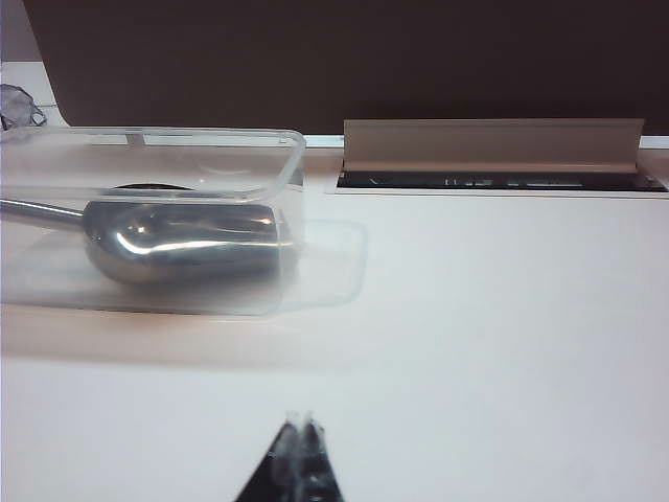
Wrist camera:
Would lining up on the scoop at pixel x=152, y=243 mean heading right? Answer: No.
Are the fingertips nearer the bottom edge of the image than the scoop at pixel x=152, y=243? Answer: Yes.
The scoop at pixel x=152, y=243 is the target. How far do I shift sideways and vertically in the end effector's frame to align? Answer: 0.127 metres left, then 0.053 metres down.
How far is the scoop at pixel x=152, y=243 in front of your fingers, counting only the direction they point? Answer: 0.237 metres.
